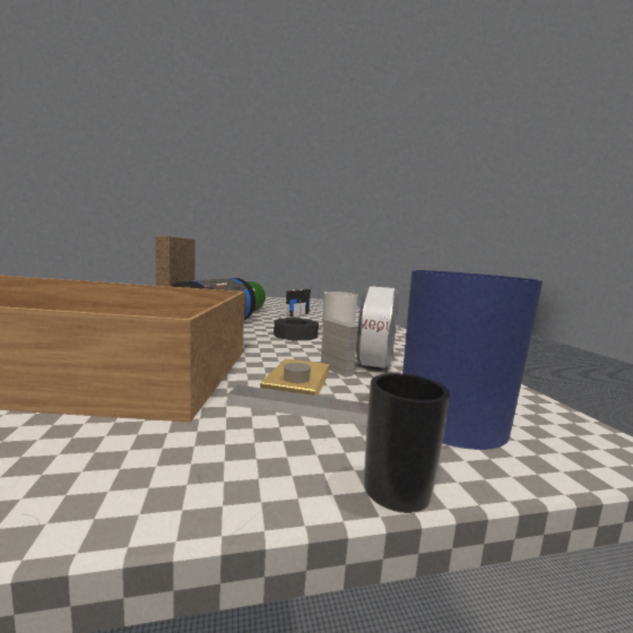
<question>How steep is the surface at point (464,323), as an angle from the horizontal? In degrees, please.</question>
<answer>89 degrees</answer>
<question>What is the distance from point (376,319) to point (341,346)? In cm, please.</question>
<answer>4cm</answer>
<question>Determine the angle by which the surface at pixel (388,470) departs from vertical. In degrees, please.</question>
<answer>2 degrees</answer>
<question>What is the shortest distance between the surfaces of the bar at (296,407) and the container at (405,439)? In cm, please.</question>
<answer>5cm</answer>
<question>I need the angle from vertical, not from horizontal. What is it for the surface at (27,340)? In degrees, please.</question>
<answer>0 degrees</answer>
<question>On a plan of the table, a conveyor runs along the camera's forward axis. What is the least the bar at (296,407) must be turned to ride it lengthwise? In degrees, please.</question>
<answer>80 degrees</answer>
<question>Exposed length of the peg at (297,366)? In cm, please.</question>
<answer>1cm</answer>
